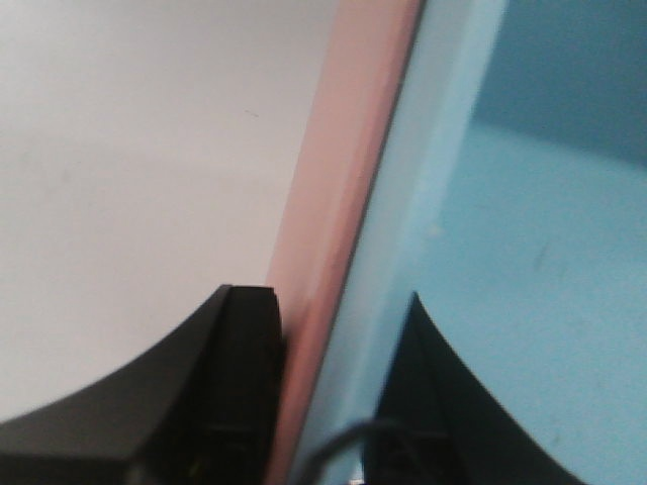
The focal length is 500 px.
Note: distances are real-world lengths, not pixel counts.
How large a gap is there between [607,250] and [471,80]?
16.6cm

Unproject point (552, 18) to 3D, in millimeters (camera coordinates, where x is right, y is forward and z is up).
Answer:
(92, 191, 77)

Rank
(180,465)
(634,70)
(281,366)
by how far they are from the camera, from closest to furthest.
1. (180,465)
2. (281,366)
3. (634,70)

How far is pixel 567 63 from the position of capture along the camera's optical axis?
191mm

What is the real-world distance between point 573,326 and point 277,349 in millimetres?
148

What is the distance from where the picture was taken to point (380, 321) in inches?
2.92

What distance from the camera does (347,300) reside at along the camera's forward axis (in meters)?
0.085

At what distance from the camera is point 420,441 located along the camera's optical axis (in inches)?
2.77

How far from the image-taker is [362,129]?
0.088 meters

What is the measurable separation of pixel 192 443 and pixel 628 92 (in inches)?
7.79

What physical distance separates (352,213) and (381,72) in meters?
0.025

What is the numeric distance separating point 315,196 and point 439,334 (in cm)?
7.7

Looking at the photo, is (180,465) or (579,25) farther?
(579,25)

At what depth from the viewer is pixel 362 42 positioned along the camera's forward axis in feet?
0.442

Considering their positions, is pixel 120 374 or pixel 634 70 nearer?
pixel 120 374

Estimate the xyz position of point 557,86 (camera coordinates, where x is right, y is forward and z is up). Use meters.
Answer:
(0.095, 0.193, 0.052)

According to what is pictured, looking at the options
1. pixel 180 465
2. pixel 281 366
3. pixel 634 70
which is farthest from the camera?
pixel 634 70

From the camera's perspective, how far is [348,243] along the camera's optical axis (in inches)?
3.43

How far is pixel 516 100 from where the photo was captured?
19.8 centimetres

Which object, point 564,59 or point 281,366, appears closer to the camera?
point 281,366

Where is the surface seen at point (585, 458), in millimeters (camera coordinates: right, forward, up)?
(112, 204, -97)

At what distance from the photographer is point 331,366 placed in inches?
3.24

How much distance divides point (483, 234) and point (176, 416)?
0.165 meters
